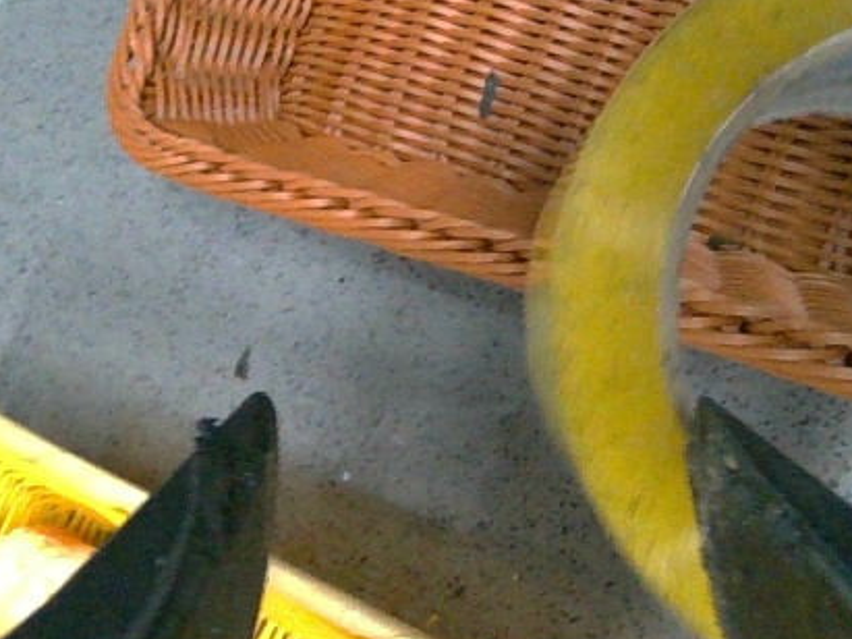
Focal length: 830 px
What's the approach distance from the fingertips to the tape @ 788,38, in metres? 0.039
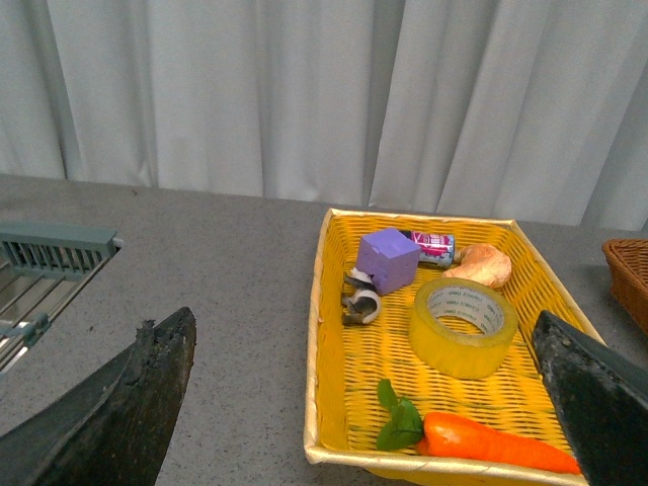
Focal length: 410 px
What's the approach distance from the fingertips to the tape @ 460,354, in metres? 0.221
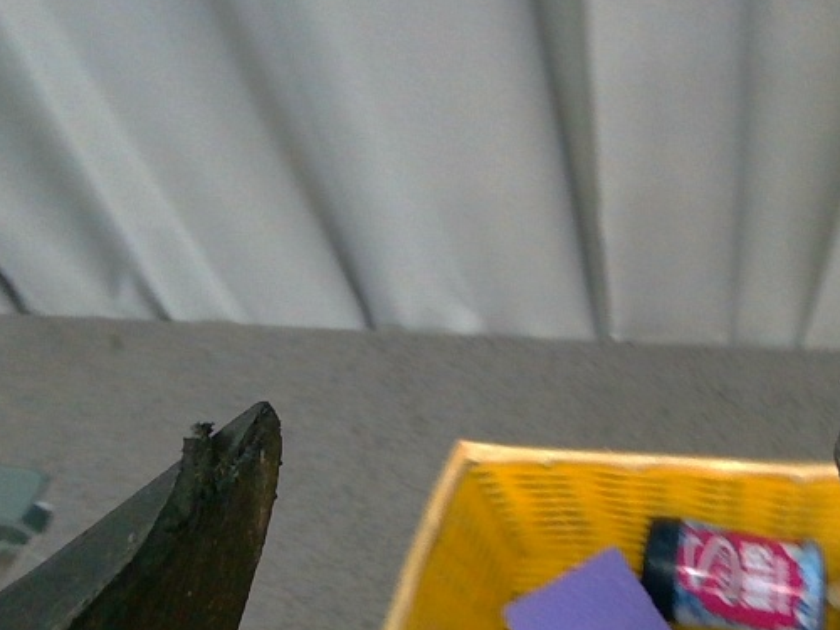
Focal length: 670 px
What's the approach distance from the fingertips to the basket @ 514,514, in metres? 0.181
